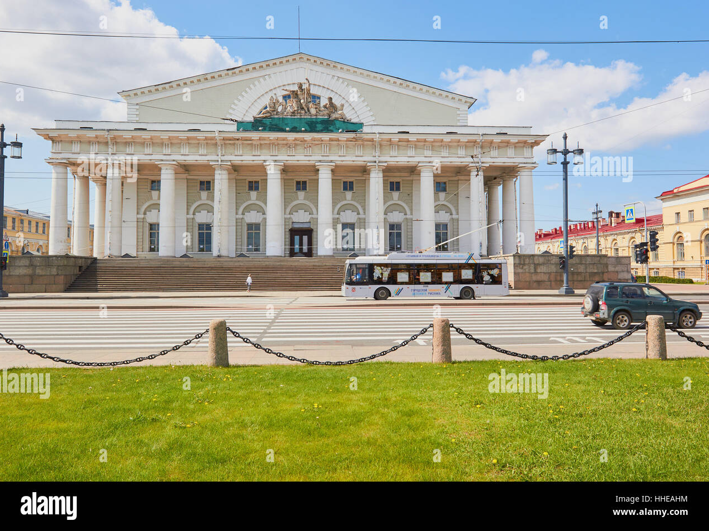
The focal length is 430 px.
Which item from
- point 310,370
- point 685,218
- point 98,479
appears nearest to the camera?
point 98,479

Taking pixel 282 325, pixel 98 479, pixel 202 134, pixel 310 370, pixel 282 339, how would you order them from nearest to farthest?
pixel 98 479
pixel 310 370
pixel 282 339
pixel 282 325
pixel 202 134

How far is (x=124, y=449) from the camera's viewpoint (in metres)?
4.45

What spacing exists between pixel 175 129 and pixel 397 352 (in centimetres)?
4084

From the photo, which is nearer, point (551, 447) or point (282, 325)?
point (551, 447)

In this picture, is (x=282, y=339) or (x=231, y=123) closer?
(x=282, y=339)

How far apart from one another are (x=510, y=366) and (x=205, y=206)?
1720 inches

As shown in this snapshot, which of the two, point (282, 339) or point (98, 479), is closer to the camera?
point (98, 479)

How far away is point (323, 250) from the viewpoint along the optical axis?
43.4 metres

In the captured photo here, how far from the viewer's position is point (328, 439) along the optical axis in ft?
15.4

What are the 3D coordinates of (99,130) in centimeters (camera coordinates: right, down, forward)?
(-2419, -1281, 4042)

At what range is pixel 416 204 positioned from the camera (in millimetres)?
47442

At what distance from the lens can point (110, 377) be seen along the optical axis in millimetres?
7497

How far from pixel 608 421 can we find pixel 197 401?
212 inches

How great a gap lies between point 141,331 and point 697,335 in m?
16.9

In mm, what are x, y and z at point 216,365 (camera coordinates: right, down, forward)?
(-2655, 1920, 8193)

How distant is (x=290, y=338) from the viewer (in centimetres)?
1209

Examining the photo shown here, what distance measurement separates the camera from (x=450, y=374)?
24.8 feet

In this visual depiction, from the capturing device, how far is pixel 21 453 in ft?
14.3

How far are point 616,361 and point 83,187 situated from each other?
46853 mm

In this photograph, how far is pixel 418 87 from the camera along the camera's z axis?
154 feet

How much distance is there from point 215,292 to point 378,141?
21852mm

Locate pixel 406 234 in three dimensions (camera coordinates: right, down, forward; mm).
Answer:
(5857, -3531, 47786)
